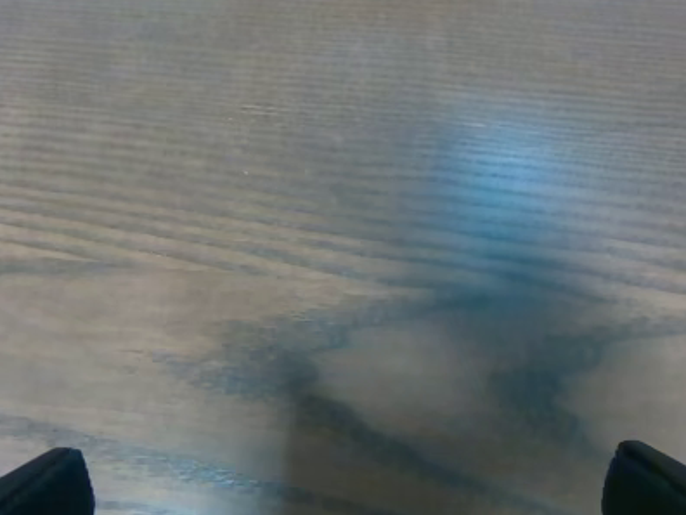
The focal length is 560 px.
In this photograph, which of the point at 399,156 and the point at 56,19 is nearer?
the point at 399,156

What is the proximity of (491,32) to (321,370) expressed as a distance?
17.5 centimetres

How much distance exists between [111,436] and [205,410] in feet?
0.11

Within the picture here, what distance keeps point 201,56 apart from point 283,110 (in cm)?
5.2

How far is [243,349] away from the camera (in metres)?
0.20

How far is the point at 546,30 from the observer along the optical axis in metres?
0.26

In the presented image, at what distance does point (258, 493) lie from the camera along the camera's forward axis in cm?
18.4

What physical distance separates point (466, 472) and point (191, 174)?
15.9 cm

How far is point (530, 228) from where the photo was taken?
220 mm

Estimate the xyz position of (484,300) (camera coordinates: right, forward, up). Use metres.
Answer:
(0.052, 0.209, -0.016)

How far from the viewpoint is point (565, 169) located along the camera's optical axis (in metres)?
0.23

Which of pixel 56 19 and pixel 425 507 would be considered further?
pixel 56 19

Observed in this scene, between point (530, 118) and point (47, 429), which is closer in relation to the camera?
point (47, 429)

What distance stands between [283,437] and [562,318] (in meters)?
0.11

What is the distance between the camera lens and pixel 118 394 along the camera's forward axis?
0.20m

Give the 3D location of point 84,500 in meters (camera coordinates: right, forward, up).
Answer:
(-0.044, 0.094, -0.041)

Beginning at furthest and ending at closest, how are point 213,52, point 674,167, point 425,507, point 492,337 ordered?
point 213,52 → point 674,167 → point 492,337 → point 425,507

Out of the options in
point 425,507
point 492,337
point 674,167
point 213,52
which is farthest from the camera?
point 213,52

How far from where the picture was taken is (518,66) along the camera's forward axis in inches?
10.02

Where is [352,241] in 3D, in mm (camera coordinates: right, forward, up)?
(4, 221, 6)

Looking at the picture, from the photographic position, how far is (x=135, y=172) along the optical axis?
23.9cm

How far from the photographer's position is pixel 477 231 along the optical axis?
0.725 feet

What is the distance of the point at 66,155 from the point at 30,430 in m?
0.12
